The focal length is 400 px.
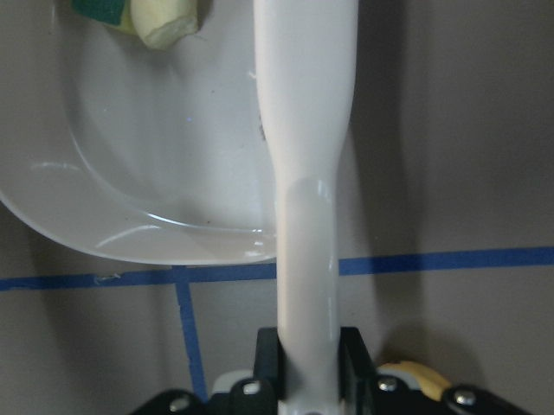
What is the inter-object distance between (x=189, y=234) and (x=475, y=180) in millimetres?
164

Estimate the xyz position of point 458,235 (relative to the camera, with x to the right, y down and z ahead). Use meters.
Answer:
(0.094, 0.017, 0.214)

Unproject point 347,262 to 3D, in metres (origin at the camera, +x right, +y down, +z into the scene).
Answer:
(0.038, 0.033, 0.231)

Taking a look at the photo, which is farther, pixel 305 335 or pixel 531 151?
pixel 531 151

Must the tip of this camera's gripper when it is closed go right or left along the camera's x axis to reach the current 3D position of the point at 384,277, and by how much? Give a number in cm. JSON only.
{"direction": "right", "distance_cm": 4.7}

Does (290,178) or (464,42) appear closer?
(290,178)

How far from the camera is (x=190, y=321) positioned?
263 mm

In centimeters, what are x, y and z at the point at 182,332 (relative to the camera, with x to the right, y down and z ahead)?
(-6.6, 8.5, 26.6)

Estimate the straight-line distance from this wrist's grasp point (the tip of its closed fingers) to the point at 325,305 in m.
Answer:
0.028

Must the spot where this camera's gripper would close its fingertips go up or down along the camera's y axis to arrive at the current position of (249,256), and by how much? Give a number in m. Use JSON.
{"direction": "up", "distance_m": 0.031}

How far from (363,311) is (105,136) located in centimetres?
19.1

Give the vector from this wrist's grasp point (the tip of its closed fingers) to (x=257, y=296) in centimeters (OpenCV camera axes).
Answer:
(-2.6, -0.3, 8.9)

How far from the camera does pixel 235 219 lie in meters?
0.240

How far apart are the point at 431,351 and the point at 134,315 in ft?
0.627

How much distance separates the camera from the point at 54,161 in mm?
246

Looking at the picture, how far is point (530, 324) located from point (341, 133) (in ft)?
0.505

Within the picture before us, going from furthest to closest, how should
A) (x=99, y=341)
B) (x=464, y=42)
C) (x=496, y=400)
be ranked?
(x=99, y=341) → (x=464, y=42) → (x=496, y=400)

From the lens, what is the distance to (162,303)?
0.266m

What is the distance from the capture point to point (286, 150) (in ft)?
0.496

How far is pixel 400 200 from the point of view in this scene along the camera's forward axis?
0.218 metres

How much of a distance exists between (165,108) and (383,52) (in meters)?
0.127

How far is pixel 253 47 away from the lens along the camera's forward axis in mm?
217

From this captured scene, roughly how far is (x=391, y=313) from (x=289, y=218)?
0.382 ft

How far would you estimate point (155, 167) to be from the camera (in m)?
0.246

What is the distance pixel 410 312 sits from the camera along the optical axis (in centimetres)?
22.7

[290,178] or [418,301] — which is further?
[418,301]

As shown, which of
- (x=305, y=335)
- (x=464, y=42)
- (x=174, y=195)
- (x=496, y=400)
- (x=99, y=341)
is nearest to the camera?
(x=496, y=400)
